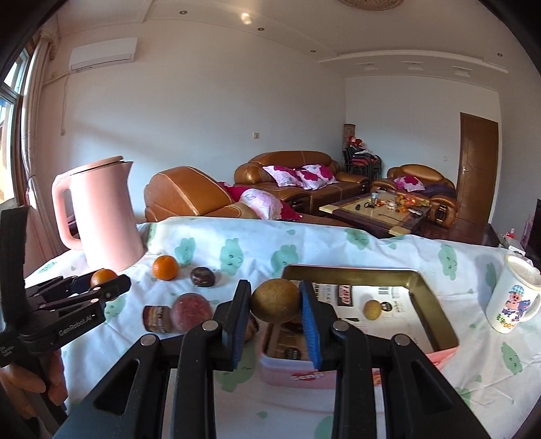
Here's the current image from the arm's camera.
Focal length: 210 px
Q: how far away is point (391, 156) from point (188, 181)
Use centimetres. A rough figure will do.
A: My estimate is 400 centimetres.
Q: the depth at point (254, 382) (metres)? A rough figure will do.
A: Maybe 0.16 metres.
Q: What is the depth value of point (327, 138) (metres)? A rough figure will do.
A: 3.76 metres, roughly.
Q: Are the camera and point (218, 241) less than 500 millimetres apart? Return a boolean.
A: True
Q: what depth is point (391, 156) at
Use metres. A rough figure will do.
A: Depth: 3.58 metres.
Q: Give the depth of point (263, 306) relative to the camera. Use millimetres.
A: It's roughly 104 millimetres from the lens.
